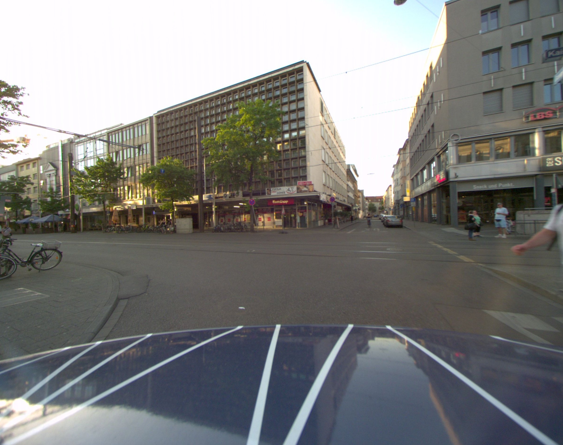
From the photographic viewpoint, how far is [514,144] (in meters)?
19.9

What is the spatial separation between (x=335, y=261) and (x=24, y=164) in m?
79.7

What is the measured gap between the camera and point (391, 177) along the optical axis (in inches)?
3077

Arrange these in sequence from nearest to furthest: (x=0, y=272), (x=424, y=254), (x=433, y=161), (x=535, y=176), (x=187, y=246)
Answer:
(x=0, y=272) → (x=424, y=254) → (x=187, y=246) → (x=535, y=176) → (x=433, y=161)

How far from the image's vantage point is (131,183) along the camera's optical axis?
1364 inches

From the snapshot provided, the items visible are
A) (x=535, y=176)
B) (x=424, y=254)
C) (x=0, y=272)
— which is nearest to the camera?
(x=0, y=272)

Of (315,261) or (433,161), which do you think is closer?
(315,261)

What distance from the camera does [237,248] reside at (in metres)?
12.2

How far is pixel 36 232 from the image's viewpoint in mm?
37823

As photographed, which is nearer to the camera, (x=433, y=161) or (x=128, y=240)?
(x=128, y=240)

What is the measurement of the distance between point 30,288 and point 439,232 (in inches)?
890

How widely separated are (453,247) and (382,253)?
13.3ft

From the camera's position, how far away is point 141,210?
33.7m

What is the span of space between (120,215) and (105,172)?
959 centimetres

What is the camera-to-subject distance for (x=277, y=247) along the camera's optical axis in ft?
39.9

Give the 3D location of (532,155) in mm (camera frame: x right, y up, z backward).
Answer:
(18689, 4977, -16141)

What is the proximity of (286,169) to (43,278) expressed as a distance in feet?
66.0

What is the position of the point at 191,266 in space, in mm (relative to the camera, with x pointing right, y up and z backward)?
(-3281, -1588, -7821)

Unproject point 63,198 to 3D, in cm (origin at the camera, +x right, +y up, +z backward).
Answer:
(-3885, 430, -3744)

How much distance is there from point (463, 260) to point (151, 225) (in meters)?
37.6

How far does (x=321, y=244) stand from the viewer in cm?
1262

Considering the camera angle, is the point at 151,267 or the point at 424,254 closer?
the point at 151,267

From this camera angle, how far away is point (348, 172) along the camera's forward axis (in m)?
54.4
